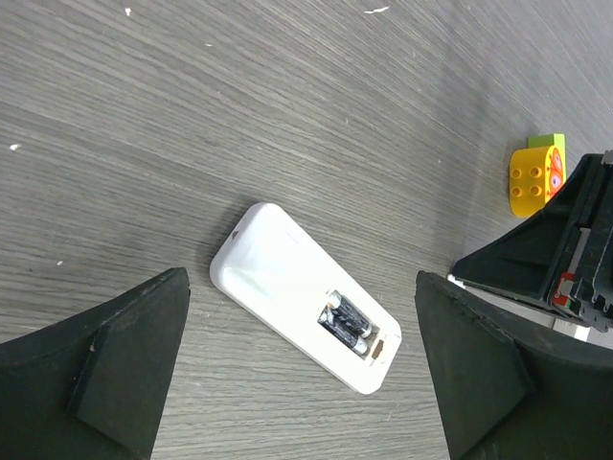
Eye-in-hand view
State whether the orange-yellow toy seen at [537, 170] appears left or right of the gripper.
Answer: right
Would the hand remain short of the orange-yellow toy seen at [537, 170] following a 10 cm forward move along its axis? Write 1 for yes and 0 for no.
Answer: 1
